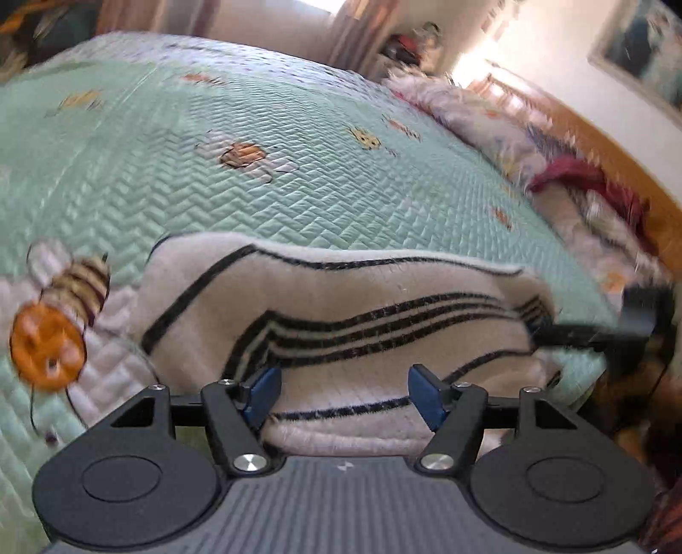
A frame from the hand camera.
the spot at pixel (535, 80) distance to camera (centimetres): 138.3
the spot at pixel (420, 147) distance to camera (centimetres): 77.6
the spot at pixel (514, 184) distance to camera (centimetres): 103.1
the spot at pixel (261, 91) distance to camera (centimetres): 62.3
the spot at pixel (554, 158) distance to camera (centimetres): 94.3
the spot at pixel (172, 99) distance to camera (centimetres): 43.3
